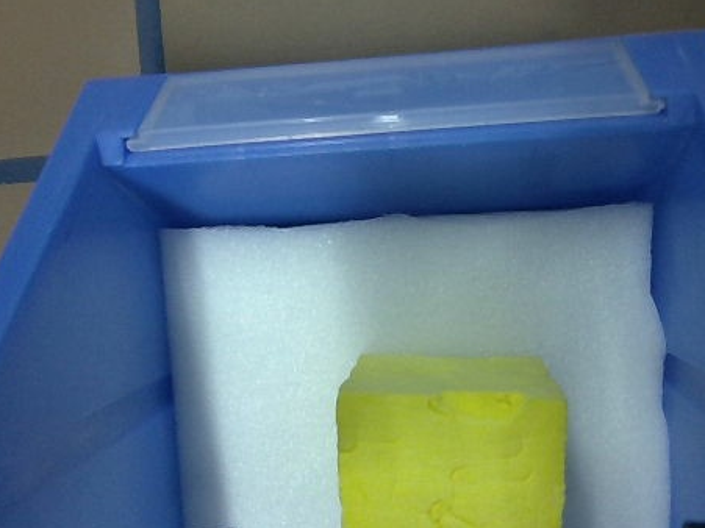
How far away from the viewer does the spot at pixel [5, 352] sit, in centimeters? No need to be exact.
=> In this image, the depth of the spot at pixel [5, 352] is roughly 17 centimeters.
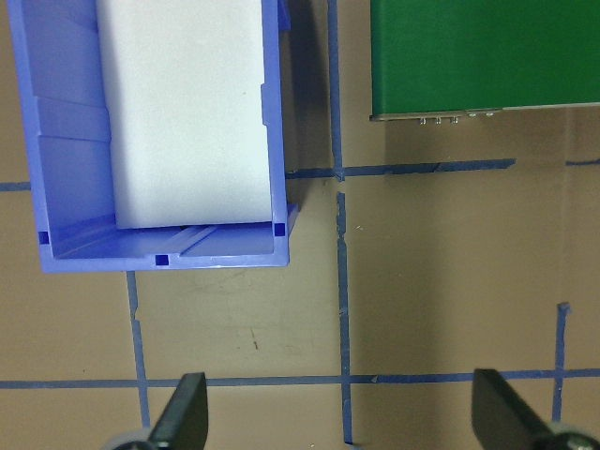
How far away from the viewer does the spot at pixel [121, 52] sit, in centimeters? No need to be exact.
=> In this image, the depth of the spot at pixel [121, 52] is roughly 42 centimeters.
